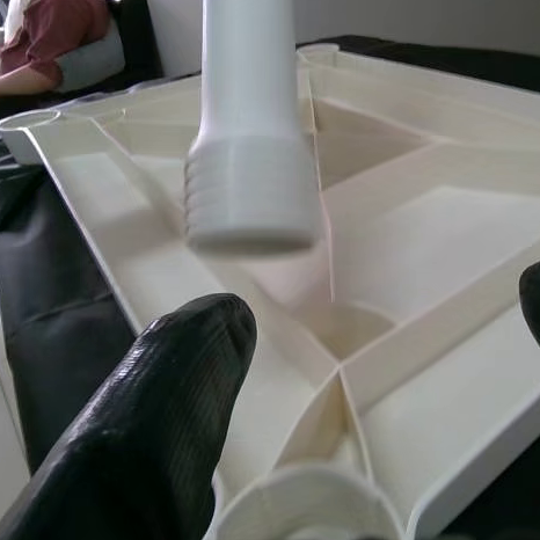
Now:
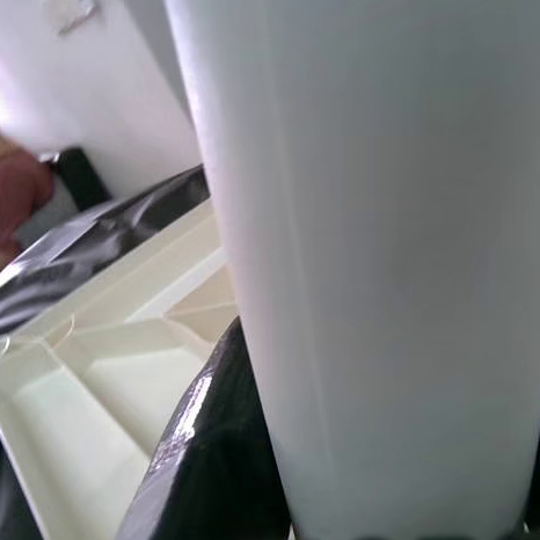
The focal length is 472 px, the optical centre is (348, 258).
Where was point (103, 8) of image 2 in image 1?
out of view
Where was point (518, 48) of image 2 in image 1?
out of view
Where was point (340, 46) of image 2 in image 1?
out of view
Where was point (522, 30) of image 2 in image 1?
out of view
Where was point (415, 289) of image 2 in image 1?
out of view
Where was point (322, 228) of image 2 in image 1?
out of view
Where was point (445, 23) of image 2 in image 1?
out of view
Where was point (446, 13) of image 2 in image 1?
out of view
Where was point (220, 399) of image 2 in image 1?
on the gripper
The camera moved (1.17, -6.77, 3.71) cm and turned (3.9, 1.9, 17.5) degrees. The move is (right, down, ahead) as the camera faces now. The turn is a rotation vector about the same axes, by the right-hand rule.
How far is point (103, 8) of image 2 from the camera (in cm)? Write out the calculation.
Same point in image 1: out of view, so can't triangulate
Depth by eye ~ 89.4 cm
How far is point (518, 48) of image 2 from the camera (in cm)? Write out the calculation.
Same point in image 1: out of view, so can't triangulate
Depth by eye ~ 4.4 cm
